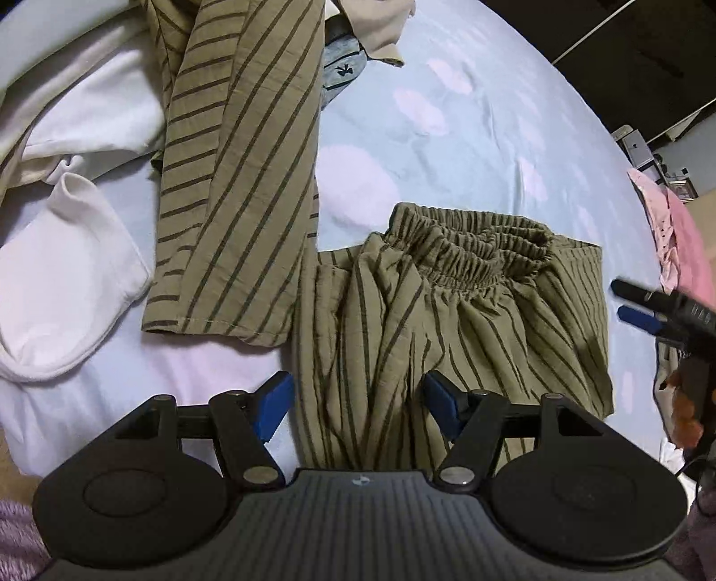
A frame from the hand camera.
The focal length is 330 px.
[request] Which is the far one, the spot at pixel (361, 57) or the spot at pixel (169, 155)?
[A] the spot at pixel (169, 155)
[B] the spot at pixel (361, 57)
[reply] B
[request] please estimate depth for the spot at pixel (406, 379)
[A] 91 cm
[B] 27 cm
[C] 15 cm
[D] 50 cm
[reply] C
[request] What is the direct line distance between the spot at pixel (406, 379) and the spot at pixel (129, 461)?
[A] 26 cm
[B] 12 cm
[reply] B
